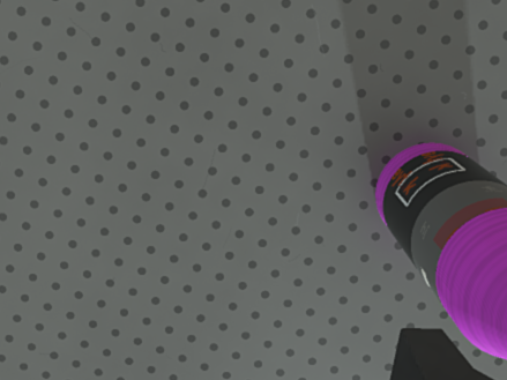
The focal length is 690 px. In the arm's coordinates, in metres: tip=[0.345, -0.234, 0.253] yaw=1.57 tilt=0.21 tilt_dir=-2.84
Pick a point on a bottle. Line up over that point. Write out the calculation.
Bottle: pixel (471, 247)
Going straight down, the gripper lands at: (179, 111)
Offset right in the image ≈ 0.108 m
Offset up in the image ≈ -0.021 m
Image right, in the arm's axes = (cos(yaw), sin(yaw)) = (cos(1.57), sin(1.57)) = (0.001, 1.000)
Image up, in the arm's axes = (-sin(yaw), cos(yaw)) = (-1.000, 0.001)
Move = offset right × image right + offset up × image up = 0.108 × (0.001, 1.000) + (-0.021) × (-1.000, 0.001) = (0.021, 0.108) m
New position = tip + move = (0.345, -0.234) + (0.021, 0.108) = (0.366, -0.126) m
Distance to move = √(0.021² + 0.108²) = 0.110 m
Already lined up (within 0.02 m)? 0.110 ≥ 0.02, so no
